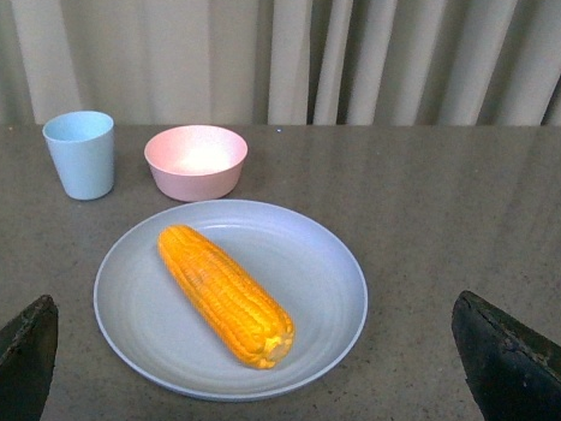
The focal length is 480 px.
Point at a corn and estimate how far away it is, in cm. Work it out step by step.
Location: (226, 292)
Edge pixels: (201, 315), (247, 272)
Apparent size = √((247 - 201)² + (315 - 272)²) = 63 px
Actual size ≈ 5.0 cm
Distance = focal length · actual size / apparent size = 480 · 5.0 / 63 = 38.1 cm
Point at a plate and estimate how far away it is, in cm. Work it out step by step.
Location: (328, 320)
Edge pixels: (93, 300), (366, 300)
Apparent size = 366 - 93 = 273 px
Actual size ≈ 22.2 cm
Distance = focal length · actual size / apparent size = 480 · 22.2 / 273 = 39.0 cm
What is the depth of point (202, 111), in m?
0.723
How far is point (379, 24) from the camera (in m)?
0.635
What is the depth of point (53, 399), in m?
0.343
